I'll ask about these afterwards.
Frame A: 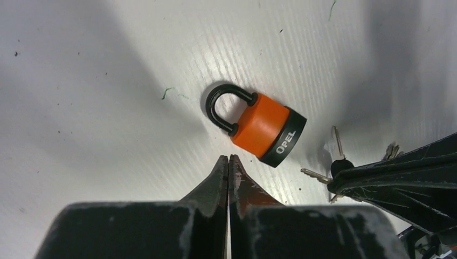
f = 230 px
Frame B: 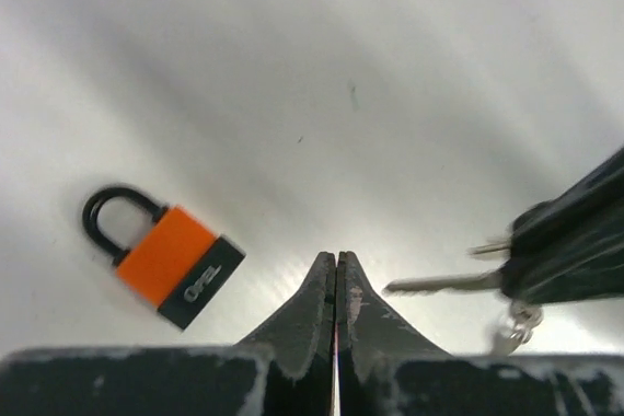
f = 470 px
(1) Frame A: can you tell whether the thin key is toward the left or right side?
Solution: right
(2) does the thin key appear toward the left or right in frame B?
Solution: right
